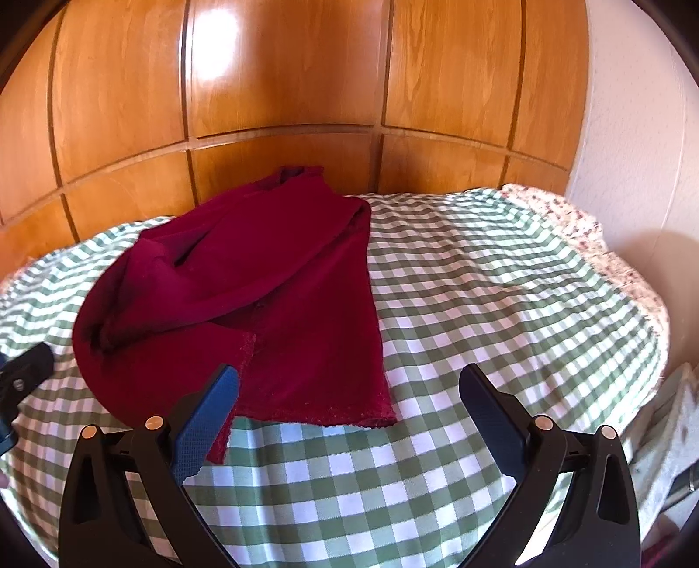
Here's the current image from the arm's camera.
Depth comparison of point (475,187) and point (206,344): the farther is point (475,187).
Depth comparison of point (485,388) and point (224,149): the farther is point (224,149).
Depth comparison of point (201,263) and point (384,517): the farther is point (201,263).
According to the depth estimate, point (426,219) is 0.46 m from the camera.
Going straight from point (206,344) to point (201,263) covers 0.12 m.
